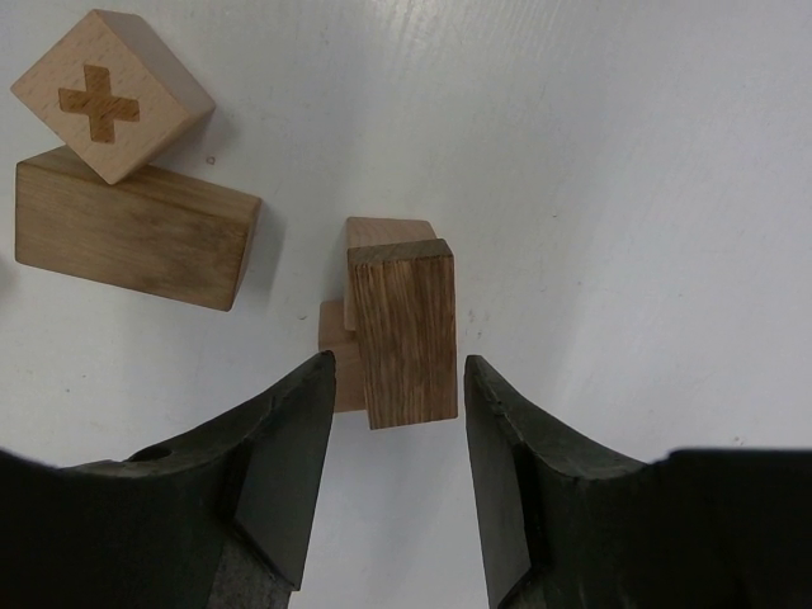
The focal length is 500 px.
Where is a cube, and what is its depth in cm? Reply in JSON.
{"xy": [111, 89], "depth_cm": 12.2}
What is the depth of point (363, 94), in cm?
15.7
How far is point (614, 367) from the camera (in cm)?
22.2
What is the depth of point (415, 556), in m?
0.27
